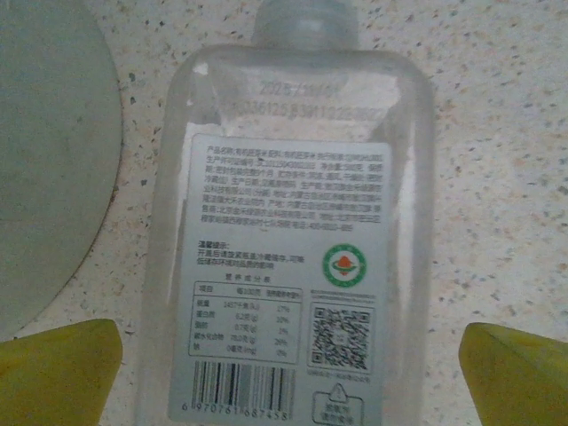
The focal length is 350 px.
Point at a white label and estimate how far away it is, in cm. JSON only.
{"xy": [280, 335], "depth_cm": 9.9}
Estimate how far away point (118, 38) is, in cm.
16.7
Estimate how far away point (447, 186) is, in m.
0.150
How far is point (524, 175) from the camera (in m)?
0.148
